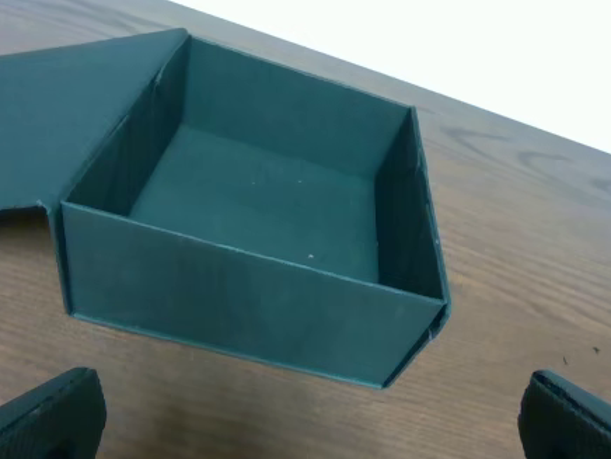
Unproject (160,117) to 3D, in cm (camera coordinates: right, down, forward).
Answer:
(-10.0, -7.8, 31.6)

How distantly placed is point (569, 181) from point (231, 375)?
47.2cm

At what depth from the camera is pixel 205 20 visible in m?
0.549

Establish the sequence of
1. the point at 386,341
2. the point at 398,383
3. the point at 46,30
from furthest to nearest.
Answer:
1. the point at 46,30
2. the point at 398,383
3. the point at 386,341

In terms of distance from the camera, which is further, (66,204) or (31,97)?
(31,97)

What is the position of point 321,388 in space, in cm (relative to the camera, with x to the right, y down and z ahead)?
(0.9, 9.0, 25.7)

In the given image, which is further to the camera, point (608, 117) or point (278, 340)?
point (608, 117)

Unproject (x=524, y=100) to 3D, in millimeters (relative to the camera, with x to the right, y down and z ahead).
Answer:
(296, -174, 610)

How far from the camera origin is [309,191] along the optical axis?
1.217 feet

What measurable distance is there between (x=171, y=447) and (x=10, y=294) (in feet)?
0.395

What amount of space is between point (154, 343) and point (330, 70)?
16.28 inches

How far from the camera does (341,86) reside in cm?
34.6

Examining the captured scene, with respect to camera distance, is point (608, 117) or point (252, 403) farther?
point (608, 117)

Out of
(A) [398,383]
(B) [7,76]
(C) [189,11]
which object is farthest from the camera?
(C) [189,11]

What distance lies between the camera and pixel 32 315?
239mm

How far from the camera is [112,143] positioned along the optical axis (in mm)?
240

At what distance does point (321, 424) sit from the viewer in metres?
0.242

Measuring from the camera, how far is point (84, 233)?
0.200 m

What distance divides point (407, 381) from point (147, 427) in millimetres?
149

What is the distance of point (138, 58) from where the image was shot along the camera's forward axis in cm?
30.9

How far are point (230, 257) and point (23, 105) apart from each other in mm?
184

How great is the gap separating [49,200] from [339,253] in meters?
0.196

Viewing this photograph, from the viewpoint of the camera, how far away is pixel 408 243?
10.95 inches
